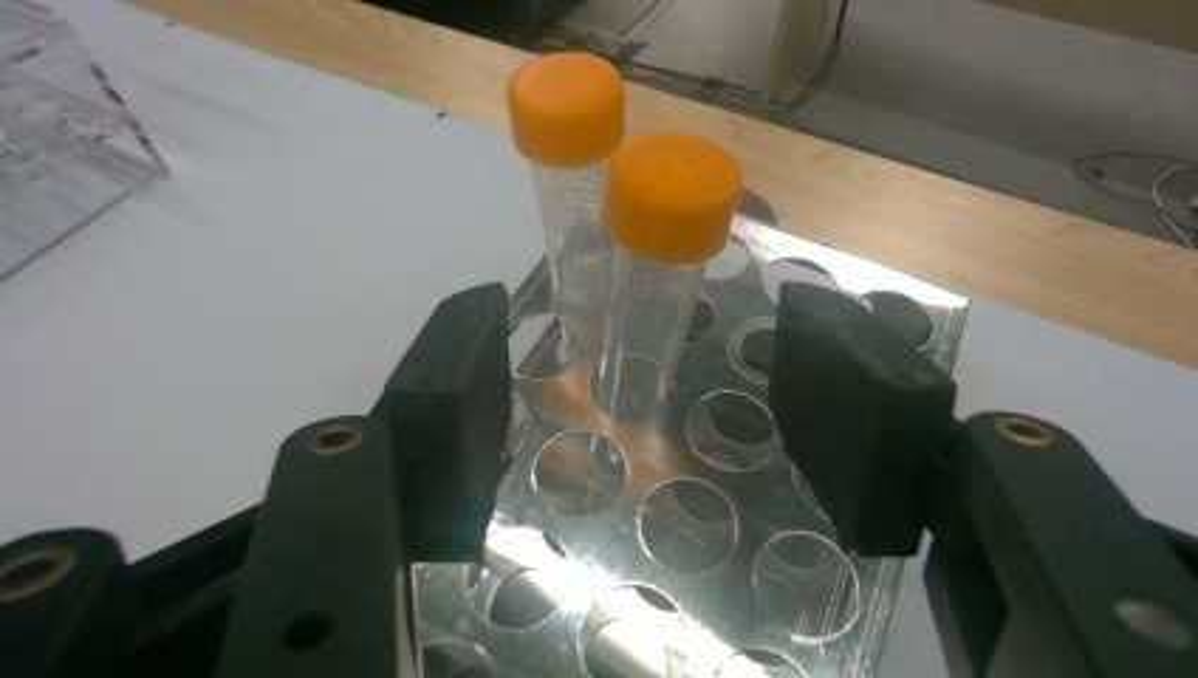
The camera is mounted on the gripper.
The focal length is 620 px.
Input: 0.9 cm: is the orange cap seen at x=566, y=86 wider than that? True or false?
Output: true
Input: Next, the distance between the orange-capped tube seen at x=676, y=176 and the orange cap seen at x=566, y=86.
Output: 3.1 cm
